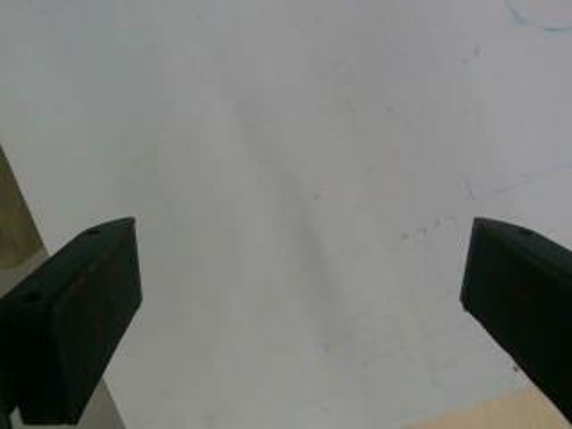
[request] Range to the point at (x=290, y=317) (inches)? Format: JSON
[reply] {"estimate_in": 9.2}
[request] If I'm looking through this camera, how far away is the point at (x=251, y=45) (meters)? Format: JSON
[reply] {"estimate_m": 0.218}
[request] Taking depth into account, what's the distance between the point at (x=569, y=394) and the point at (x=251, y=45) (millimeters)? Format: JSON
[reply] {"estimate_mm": 206}
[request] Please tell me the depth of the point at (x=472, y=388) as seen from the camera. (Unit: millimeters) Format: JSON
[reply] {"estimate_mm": 242}
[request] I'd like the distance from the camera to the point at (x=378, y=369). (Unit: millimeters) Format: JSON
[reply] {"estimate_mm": 239}
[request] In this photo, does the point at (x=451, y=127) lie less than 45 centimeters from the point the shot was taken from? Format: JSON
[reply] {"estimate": true}
